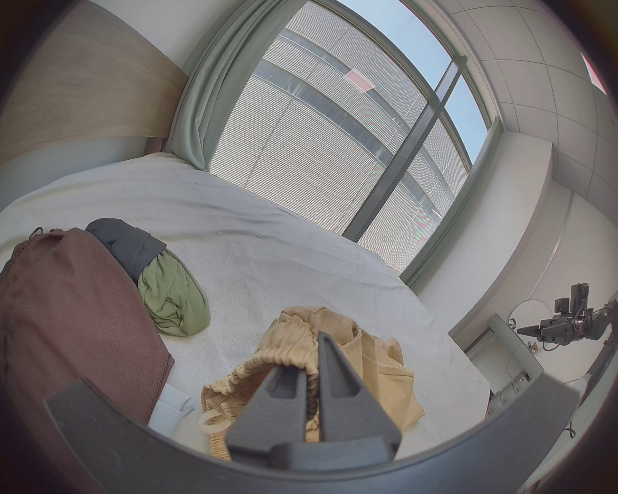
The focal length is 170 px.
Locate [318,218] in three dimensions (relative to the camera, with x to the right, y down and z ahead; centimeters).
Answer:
(8.1, -24.7, 142.2)

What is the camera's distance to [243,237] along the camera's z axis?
496mm

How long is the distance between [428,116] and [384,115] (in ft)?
1.537

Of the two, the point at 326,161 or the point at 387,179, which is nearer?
the point at 326,161

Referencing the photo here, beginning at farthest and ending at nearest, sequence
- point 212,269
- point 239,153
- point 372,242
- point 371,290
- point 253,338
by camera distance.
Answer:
1. point 372,242
2. point 239,153
3. point 371,290
4. point 212,269
5. point 253,338

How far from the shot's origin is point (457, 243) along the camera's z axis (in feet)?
5.062

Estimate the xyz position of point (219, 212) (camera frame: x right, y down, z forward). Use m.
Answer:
(-0.313, -0.123, 0.533)

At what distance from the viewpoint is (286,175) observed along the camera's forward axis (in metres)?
1.149

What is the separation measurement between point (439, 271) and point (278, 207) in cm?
191.0

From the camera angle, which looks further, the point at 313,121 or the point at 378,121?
the point at 378,121

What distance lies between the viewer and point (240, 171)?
3.381ft

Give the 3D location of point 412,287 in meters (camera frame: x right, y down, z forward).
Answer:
(1.302, 0.505, 1.851)

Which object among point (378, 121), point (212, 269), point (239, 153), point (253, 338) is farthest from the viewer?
point (378, 121)

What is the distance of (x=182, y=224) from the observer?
36.4 cm

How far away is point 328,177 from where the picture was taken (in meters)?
1.255

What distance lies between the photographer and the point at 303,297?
418 mm

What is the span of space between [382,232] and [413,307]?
0.877m

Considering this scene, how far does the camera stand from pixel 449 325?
1351 mm

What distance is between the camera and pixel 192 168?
762 mm

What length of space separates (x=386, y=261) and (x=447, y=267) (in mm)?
757

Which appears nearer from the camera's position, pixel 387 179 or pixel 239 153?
pixel 239 153

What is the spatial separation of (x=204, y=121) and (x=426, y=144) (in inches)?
70.64

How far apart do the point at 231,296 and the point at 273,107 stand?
116.1 centimetres
